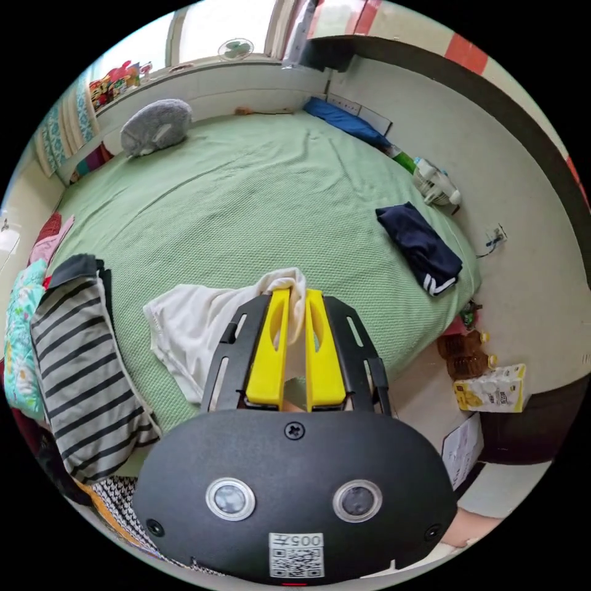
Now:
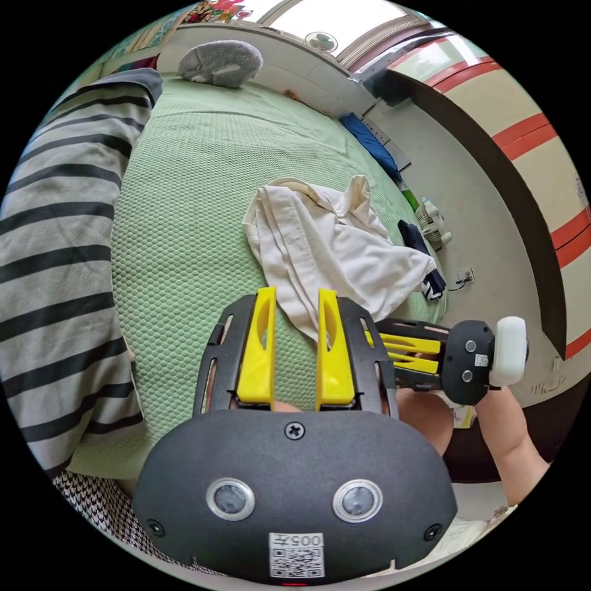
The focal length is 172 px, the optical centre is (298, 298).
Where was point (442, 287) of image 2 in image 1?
[455, 268]
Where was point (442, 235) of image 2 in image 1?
[449, 196]
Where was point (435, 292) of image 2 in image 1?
[442, 281]
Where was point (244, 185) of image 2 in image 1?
[183, 279]
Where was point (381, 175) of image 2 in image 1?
[356, 155]
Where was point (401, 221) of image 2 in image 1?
[378, 211]
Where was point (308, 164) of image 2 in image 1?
[243, 209]
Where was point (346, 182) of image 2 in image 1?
[292, 202]
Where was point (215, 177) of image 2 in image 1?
[163, 283]
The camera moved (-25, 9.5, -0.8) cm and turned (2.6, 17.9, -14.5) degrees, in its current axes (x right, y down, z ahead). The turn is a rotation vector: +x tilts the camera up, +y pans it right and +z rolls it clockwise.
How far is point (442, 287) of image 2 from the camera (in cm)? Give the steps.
Same point in image 1: (455, 268)
Lens distortion: too large to triangulate
Estimated depth ≈ 61.1 cm
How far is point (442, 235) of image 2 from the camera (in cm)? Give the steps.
Same point in image 1: (449, 196)
Lens distortion: too large to triangulate
Estimated depth ≈ 78.0 cm
